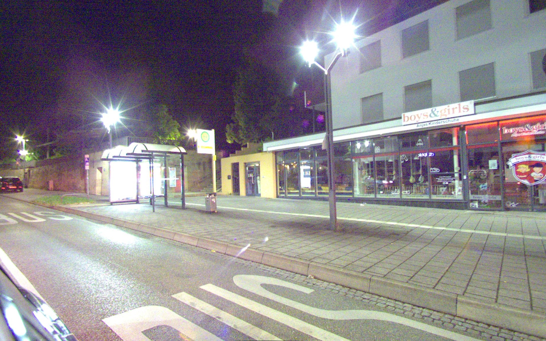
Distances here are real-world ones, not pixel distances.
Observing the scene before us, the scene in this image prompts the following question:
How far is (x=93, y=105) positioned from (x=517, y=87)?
60682 mm

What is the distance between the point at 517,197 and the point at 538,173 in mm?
3009

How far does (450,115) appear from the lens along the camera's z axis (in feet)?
32.0

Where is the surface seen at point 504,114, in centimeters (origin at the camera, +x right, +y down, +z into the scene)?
(732, -167, 882)

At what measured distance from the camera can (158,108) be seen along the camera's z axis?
32.4 metres

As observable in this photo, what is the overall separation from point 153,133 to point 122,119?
16.7 m

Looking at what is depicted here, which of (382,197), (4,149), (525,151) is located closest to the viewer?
(525,151)

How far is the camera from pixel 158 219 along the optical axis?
944 centimetres

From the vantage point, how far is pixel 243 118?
3052 centimetres

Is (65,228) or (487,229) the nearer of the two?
(487,229)

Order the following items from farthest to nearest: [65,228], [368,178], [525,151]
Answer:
[368,178], [525,151], [65,228]

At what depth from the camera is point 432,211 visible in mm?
9680

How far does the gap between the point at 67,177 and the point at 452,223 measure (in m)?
31.2

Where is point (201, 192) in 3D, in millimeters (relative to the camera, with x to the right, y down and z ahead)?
(-5405, 1812, 22815)

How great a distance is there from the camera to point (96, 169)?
22793 mm

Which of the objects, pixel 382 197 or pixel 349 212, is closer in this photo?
pixel 349 212

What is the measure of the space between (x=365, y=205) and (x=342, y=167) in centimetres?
815

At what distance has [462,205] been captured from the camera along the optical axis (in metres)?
10.1

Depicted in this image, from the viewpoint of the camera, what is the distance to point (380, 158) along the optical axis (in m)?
14.2

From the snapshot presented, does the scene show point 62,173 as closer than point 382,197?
No

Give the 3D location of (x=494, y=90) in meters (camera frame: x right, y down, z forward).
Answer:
(9.62, -3.28, 12.11)

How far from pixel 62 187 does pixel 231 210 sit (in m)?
24.5

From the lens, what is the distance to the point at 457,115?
31.7ft
